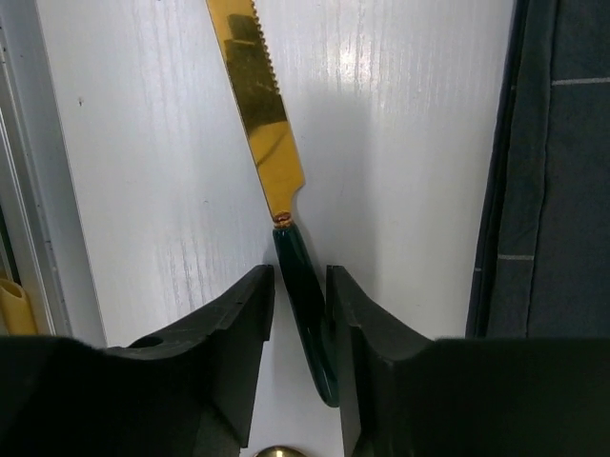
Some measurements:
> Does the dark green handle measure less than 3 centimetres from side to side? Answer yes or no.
Yes.
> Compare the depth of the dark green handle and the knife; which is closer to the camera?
The knife.
